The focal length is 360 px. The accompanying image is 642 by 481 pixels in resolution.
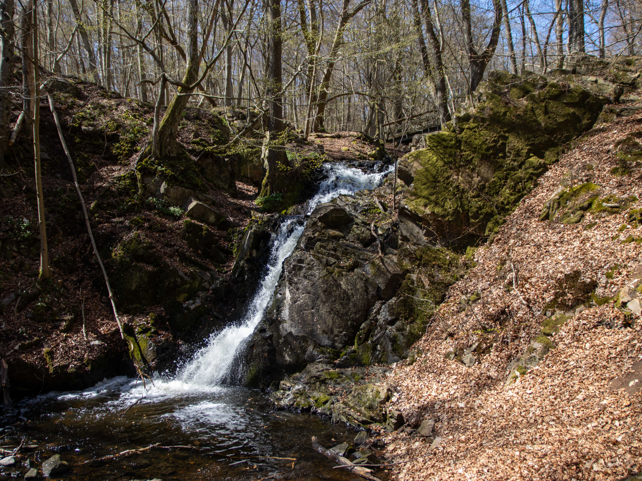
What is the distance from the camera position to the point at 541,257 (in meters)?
6.04

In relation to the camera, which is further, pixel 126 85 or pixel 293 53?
pixel 293 53

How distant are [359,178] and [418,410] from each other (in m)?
8.66

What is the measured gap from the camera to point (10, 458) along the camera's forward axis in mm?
4718

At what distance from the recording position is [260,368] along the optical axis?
25.7ft

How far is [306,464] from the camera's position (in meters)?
4.75

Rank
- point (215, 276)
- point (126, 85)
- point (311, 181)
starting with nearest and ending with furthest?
point (215, 276) → point (311, 181) → point (126, 85)

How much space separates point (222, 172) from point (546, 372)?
11406mm

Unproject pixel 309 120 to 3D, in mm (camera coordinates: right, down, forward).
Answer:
(-577, -6038, 18245)

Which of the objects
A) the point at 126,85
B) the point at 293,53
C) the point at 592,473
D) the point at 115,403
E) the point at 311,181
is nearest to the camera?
the point at 592,473

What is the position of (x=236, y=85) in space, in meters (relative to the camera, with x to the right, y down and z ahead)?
(-8.86, -16.21, 37.95)

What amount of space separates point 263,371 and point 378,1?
15500 millimetres

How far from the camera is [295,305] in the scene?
8.32m

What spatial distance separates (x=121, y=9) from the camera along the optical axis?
1171 cm

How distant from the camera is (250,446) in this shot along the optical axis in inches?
207

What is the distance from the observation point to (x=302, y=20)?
17.0 meters

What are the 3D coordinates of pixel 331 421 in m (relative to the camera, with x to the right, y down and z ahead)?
(0.17, 3.02, 6.05)

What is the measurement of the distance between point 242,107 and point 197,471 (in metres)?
7.84

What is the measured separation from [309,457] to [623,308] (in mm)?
4370

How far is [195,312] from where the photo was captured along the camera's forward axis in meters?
9.11

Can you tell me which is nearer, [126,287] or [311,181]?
[126,287]

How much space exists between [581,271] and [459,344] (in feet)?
6.87

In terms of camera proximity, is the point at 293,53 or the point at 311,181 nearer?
the point at 311,181
